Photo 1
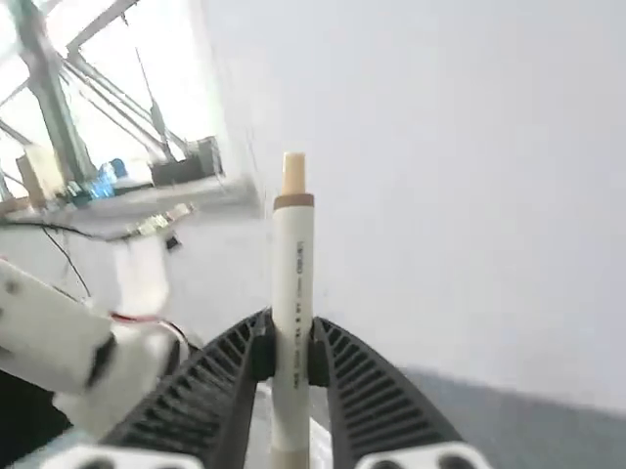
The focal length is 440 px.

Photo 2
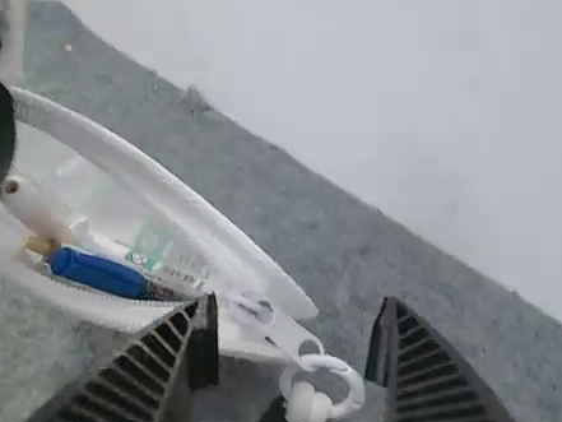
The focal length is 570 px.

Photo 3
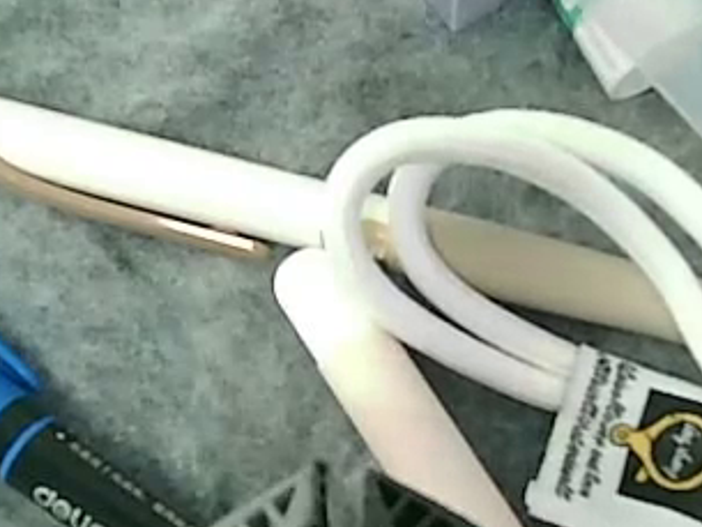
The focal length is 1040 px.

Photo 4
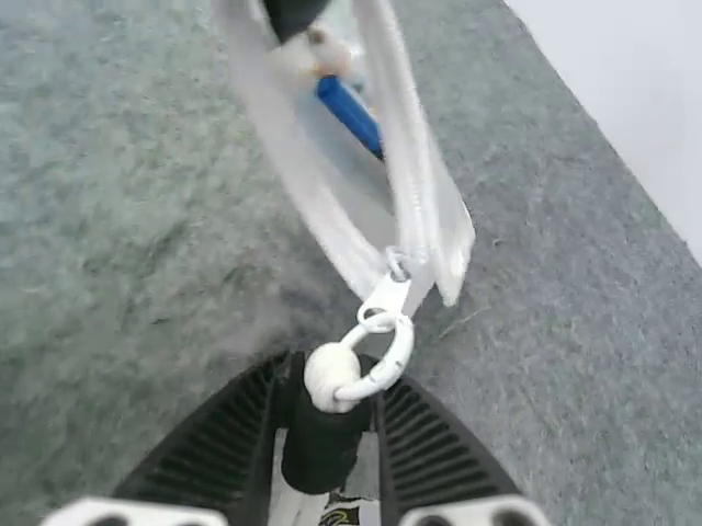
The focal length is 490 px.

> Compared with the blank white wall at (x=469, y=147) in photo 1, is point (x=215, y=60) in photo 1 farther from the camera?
Yep.
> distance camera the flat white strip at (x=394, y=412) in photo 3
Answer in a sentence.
The camera is separated from the flat white strip at (x=394, y=412) in photo 3 by 143 mm.
